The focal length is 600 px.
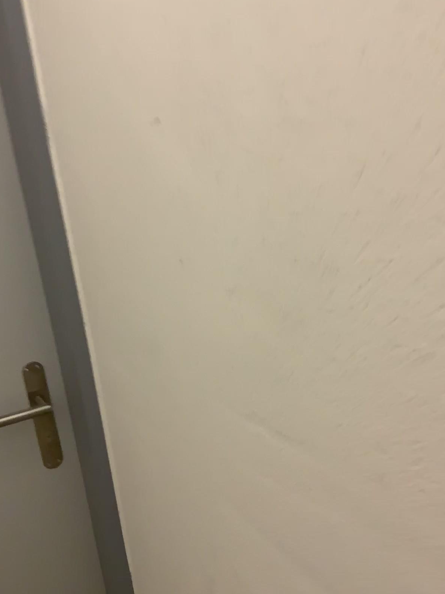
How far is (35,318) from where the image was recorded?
1.16 meters

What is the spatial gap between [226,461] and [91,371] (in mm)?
445

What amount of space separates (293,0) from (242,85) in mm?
94

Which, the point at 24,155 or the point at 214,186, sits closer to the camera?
the point at 214,186

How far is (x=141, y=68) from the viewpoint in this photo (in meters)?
0.68

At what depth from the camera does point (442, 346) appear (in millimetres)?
396

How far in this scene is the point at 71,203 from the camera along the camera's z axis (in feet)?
3.23

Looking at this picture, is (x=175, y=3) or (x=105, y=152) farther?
(x=105, y=152)

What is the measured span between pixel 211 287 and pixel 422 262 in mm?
294

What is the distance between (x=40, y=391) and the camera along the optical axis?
1192mm

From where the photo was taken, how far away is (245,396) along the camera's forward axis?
647mm

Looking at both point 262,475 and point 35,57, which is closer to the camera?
point 262,475

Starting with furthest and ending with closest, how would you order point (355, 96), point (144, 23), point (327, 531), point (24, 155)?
point (24, 155)
point (144, 23)
point (327, 531)
point (355, 96)

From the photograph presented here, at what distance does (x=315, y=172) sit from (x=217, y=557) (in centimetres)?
59

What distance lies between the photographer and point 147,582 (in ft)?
3.83

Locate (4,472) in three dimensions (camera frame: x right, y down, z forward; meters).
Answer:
(-0.43, 0.35, 1.18)

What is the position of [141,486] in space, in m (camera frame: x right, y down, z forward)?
(-0.14, 0.33, 1.04)

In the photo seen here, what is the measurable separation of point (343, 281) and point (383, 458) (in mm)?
147

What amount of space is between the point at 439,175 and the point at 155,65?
39cm

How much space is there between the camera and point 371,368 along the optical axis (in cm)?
46

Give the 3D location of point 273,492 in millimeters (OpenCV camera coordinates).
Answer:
(56, 212, 644)

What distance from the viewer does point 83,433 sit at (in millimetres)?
1164

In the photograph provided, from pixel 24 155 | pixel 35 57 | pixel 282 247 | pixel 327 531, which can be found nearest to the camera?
pixel 282 247
